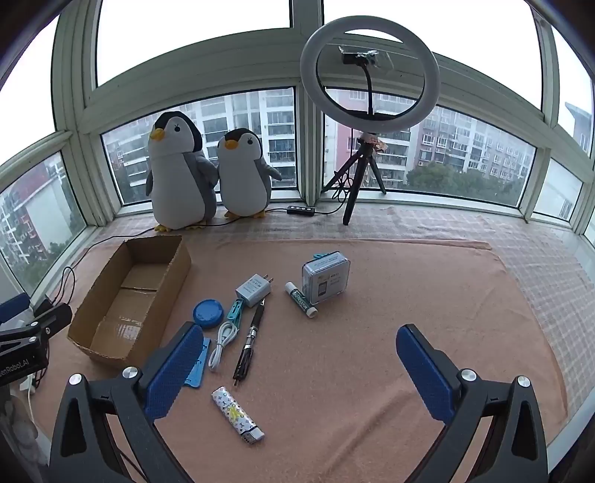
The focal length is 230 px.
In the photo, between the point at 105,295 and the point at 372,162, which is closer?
the point at 105,295

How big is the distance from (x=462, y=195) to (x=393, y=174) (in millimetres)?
296

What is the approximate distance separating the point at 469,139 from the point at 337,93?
0.455m

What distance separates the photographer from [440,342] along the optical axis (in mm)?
286

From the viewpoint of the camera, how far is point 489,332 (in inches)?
11.02

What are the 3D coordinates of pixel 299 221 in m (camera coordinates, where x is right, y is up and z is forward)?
(0.002, 0.087, 0.548)

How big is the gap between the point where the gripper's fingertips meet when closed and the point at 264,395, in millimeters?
184

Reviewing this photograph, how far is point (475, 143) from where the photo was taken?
51.0 cm

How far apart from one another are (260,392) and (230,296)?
17.3 centimetres

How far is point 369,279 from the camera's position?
39.4 cm

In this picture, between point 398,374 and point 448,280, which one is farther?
point 448,280

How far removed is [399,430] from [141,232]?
0.733m

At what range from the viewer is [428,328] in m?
0.308

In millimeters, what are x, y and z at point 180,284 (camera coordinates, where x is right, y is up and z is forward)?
(-216, -48, 378)

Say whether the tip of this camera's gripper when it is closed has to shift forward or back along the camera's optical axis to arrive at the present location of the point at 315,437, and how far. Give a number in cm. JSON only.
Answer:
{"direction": "forward", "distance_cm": 7.4}

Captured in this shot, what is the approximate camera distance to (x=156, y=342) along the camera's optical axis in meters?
0.283

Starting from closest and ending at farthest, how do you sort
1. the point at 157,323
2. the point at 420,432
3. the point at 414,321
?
the point at 420,432, the point at 157,323, the point at 414,321

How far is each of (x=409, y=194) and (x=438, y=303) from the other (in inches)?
16.09

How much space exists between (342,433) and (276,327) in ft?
0.584

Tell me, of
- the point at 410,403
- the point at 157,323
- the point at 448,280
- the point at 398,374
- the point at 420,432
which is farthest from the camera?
the point at 448,280

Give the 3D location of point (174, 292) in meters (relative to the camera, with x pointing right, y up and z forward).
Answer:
(-0.215, -0.060, 0.353)

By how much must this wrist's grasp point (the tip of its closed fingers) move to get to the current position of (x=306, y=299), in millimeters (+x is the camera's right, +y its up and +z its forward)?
(11, -27, 221)

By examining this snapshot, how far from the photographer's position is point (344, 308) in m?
0.350

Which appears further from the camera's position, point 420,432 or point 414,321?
point 414,321

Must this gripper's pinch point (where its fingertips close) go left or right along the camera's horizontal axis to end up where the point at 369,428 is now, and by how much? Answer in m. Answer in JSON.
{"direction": "right", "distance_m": 0.082}

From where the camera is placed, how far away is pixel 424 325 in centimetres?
31.4

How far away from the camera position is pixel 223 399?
231 millimetres
